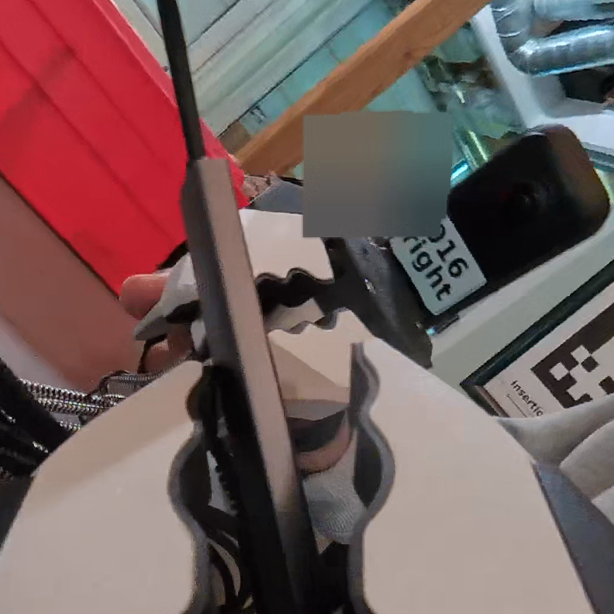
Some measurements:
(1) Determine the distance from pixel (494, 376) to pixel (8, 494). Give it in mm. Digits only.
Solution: 901
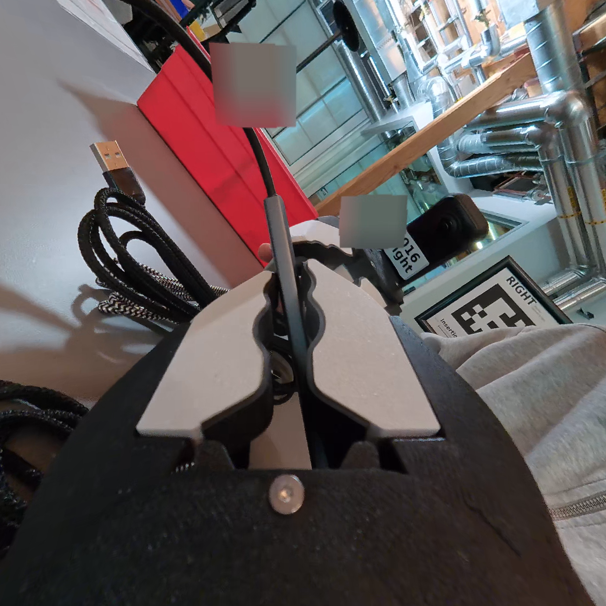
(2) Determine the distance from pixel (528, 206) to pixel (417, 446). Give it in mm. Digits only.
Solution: 4021
